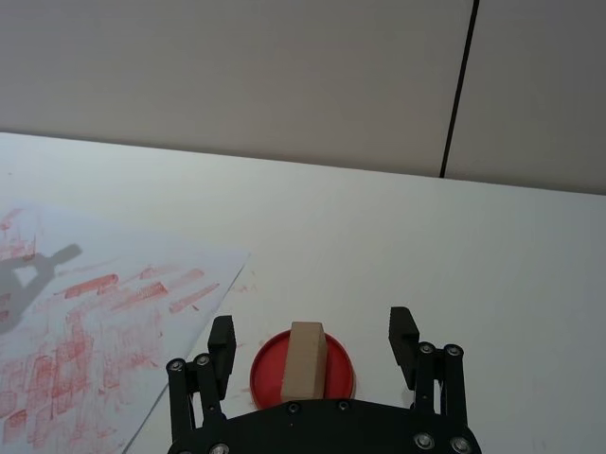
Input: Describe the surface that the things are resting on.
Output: A white tabletop
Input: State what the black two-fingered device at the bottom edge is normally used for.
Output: Gripping and picking up objects
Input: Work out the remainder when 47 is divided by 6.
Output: 5
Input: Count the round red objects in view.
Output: One
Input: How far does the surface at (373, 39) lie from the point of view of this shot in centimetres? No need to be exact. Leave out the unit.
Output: 32
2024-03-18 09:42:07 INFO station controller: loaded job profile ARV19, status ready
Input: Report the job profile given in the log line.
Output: ARV19
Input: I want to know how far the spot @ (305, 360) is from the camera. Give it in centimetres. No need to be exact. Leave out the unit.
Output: 20
